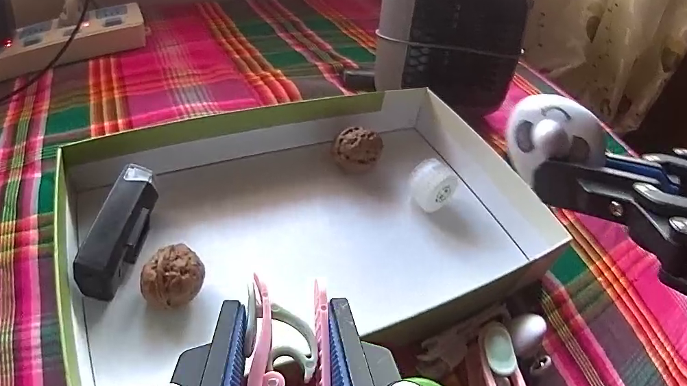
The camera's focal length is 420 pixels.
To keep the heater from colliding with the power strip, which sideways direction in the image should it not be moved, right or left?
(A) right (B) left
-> (B)
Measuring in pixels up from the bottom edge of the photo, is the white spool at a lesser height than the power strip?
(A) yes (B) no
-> (A)
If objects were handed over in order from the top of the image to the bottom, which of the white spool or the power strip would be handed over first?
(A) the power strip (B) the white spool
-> (A)
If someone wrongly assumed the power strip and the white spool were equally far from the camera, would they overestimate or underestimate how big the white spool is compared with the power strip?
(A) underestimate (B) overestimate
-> (B)
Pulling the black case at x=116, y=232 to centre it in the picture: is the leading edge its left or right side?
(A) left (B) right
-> (B)
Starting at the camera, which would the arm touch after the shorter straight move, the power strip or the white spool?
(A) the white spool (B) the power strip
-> (A)
